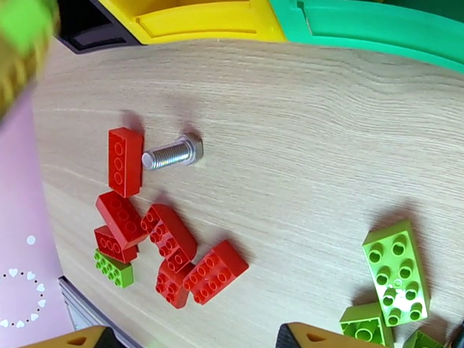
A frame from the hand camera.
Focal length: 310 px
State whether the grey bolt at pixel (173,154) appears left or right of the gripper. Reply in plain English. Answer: I'm going with left.
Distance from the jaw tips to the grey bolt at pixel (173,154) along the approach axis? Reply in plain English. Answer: 16.5 cm in the pointing direction.
